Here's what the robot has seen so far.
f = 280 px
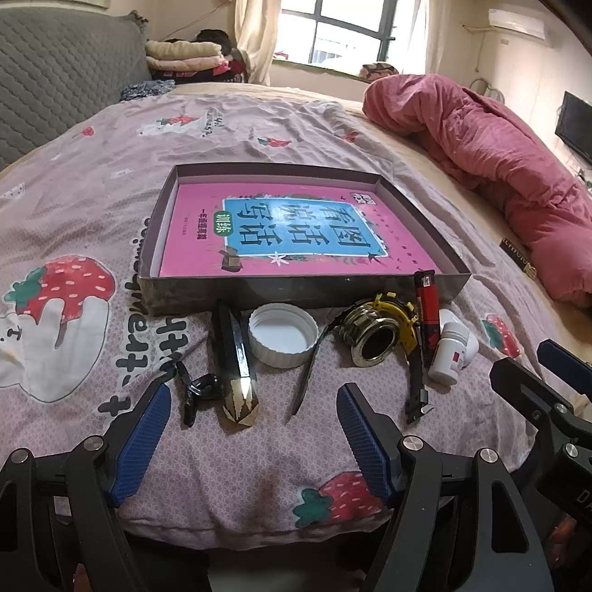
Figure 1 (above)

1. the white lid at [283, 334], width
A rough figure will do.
Approximately 49 millimetres
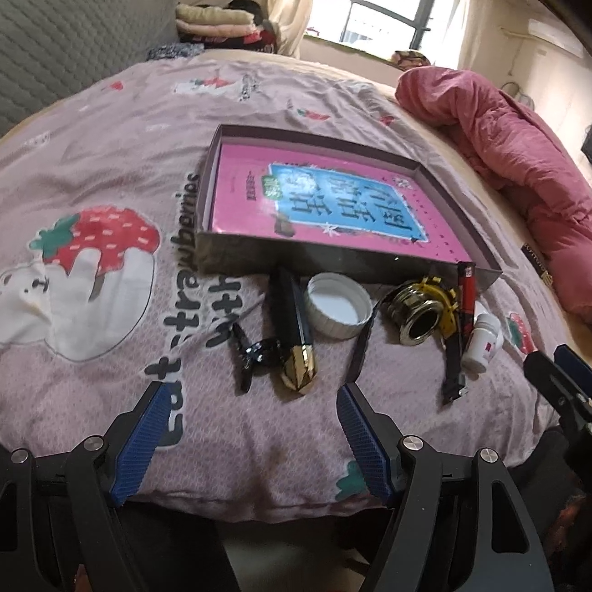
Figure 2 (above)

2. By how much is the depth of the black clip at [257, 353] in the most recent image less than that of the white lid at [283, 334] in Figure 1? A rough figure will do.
35 millimetres
